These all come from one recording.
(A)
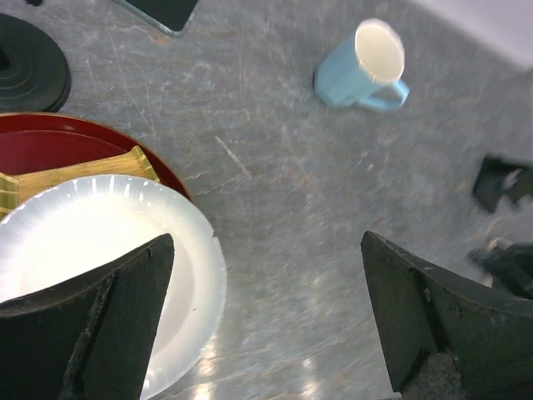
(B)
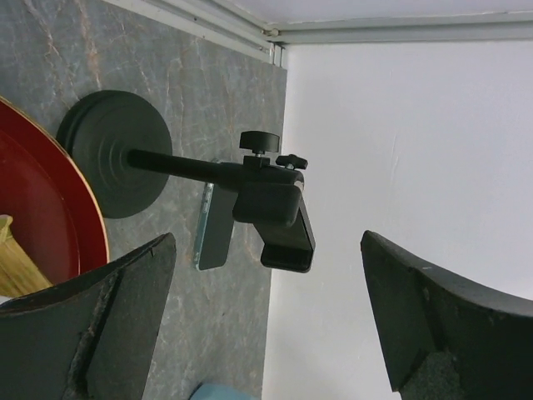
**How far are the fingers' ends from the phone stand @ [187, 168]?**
Around 14cm.

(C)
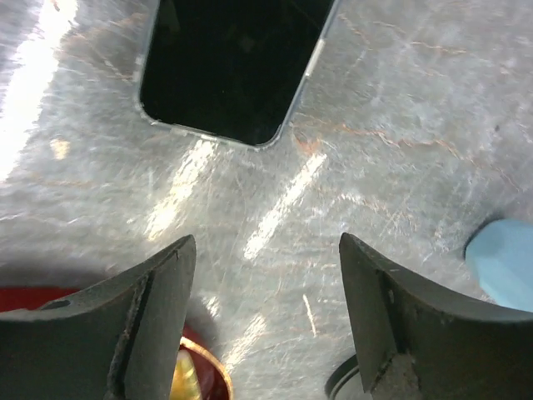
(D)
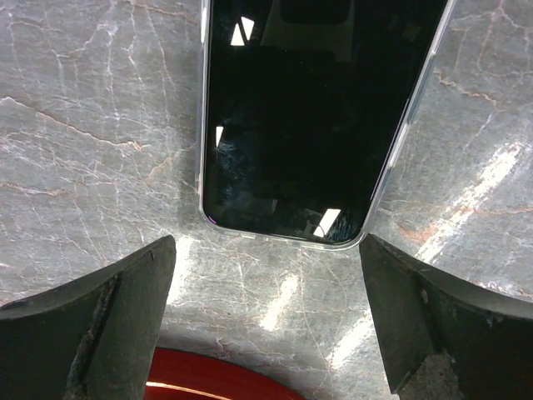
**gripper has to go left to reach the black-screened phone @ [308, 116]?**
No.

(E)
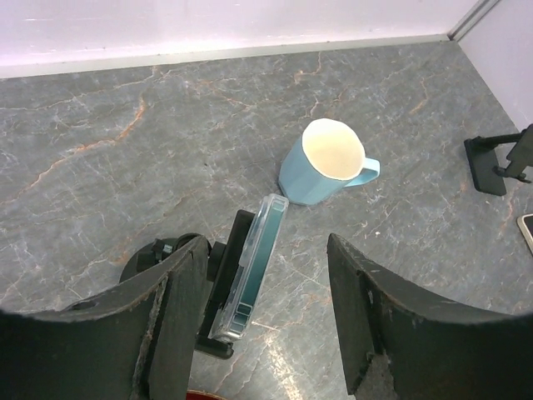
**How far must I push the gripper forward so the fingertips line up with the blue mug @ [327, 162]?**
Around 19cm.

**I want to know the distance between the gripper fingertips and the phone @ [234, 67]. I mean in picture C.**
Around 8cm.

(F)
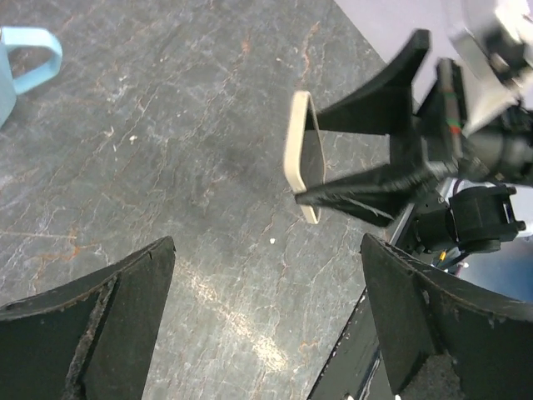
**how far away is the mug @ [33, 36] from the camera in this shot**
Around 25cm.

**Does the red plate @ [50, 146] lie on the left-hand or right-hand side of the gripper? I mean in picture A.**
Left.

